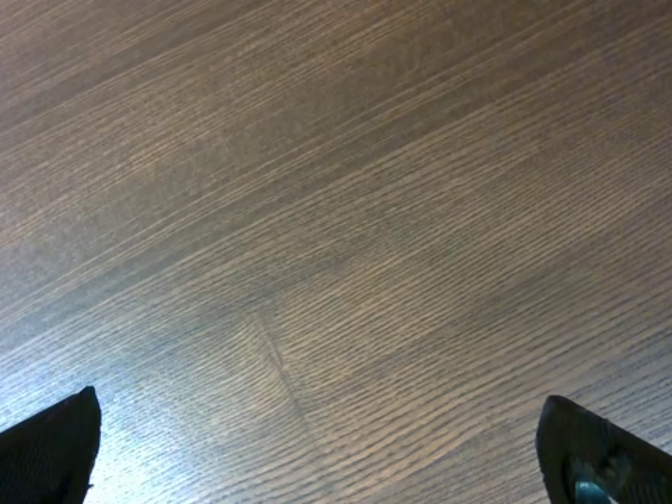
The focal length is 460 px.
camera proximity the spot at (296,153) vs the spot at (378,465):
spot at (378,465)
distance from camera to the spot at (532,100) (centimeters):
23.7
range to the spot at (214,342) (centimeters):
23.0
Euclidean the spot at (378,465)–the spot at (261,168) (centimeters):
16.0
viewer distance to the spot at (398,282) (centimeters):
22.6
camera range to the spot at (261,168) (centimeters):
24.6
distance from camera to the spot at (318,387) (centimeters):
22.0
